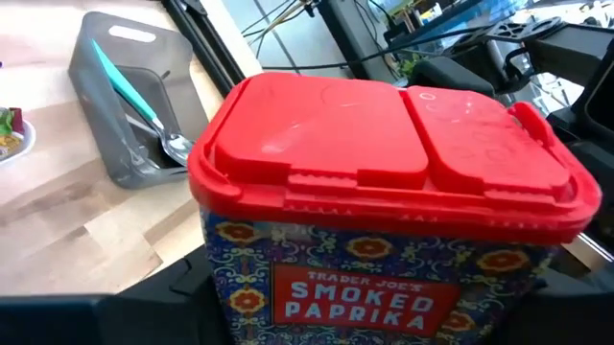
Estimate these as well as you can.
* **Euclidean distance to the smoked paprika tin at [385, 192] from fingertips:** 0.063 meters
